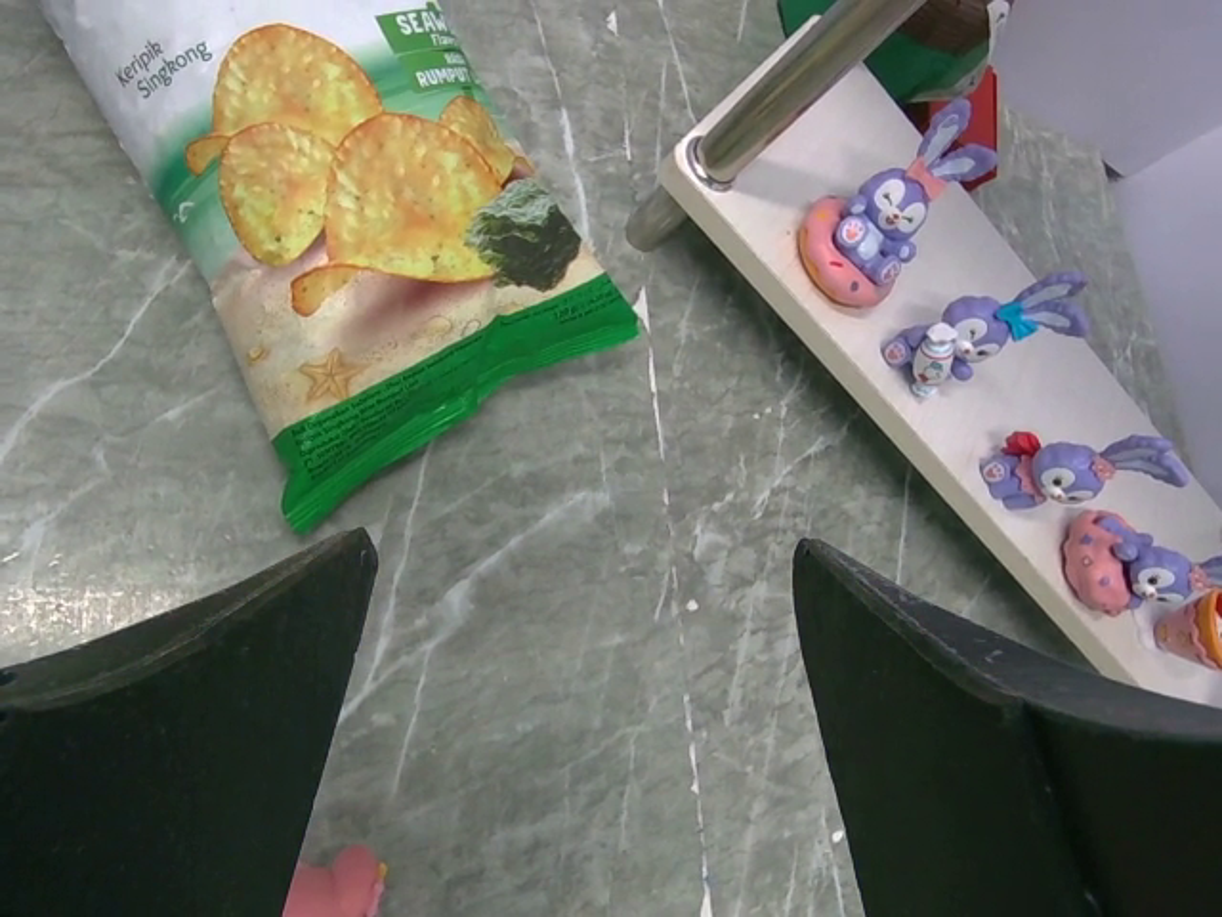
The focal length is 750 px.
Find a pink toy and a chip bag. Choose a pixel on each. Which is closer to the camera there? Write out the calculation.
Pink toy: at (340, 889), depth ≈ 23.1 cm
Chip bag: at (384, 249), depth ≈ 26.6 cm
Depths: 23.1 < 26.6
Closer: pink toy
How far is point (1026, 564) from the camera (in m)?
0.421
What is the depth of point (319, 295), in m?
0.258
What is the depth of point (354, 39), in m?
0.263
